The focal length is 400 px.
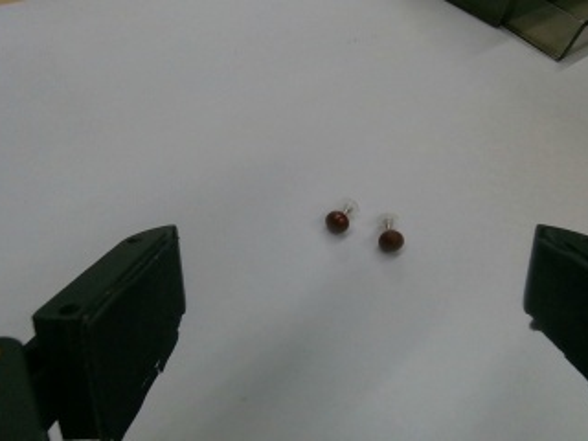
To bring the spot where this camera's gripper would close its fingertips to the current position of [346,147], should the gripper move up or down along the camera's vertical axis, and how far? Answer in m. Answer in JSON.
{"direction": "up", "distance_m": 0.049}

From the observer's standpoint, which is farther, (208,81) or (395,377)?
(208,81)

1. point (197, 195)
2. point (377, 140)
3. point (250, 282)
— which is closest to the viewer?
point (250, 282)

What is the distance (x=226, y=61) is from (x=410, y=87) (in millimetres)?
127

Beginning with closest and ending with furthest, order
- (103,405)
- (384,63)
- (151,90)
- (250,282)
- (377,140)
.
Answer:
(103,405) < (250,282) < (377,140) < (151,90) < (384,63)

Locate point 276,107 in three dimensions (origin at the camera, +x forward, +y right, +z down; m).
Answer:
(0.249, -0.011, -0.070)

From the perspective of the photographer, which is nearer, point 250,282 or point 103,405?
point 103,405

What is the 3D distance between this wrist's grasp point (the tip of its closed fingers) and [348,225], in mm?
78

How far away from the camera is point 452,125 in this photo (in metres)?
0.245

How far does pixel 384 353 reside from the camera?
15.7 cm

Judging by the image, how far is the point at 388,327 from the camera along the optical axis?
16.3cm

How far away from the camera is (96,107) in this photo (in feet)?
0.793

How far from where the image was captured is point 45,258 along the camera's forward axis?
0.585ft

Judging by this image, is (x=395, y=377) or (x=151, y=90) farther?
(x=151, y=90)

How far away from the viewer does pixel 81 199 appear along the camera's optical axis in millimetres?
199

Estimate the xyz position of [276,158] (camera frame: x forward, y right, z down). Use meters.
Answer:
(0.221, -0.009, -0.034)

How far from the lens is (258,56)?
283 mm

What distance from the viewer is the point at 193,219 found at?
194 mm

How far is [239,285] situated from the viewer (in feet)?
0.567

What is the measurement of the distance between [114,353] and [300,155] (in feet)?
0.559

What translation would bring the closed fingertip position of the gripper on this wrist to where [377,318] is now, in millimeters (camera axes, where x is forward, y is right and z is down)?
(52, 21, 34)

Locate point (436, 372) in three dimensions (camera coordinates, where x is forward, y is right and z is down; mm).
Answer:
(153, 56, 59)

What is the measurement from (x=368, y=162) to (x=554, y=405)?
140 mm

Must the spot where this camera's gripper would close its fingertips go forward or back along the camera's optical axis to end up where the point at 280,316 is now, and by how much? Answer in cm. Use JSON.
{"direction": "forward", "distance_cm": 5.2}

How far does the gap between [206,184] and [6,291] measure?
96 mm

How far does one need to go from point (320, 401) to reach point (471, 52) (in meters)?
0.280

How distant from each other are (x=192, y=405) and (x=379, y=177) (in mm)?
142
